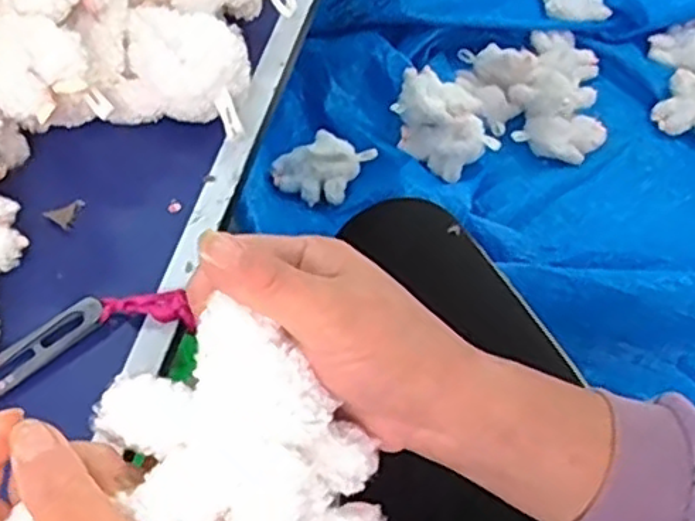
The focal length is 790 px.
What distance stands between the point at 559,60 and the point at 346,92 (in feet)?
1.130

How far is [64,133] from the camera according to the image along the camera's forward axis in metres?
0.518

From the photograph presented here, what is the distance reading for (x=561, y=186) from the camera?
1192 millimetres

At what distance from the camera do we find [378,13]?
4.256 feet

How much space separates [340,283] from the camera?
31.1 centimetres

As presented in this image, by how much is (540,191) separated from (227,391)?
0.963 m

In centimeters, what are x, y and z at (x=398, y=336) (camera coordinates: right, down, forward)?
(2.0, 3.0, 30.9)

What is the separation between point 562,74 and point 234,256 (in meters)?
1.057

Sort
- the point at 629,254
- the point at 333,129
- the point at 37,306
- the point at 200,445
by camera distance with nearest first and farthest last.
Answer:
1. the point at 200,445
2. the point at 37,306
3. the point at 629,254
4. the point at 333,129

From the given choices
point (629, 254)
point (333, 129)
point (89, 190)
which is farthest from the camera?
point (333, 129)

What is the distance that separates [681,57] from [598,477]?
3.697ft

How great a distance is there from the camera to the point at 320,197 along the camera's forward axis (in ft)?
3.848

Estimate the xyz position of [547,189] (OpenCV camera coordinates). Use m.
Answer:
(0.297, -0.106, 1.188)

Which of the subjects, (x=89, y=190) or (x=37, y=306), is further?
(x=89, y=190)

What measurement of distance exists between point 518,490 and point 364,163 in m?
0.872

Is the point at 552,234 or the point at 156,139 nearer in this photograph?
the point at 156,139

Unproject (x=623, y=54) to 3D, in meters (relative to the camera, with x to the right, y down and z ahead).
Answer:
(0.454, -0.339, 1.323)

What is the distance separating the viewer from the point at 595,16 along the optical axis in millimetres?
1338

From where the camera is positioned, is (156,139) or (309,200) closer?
(156,139)

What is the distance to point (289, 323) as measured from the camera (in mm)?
301

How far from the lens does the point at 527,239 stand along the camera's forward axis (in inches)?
43.93

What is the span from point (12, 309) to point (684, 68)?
3.820 ft

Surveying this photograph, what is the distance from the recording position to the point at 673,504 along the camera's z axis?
1.127ft
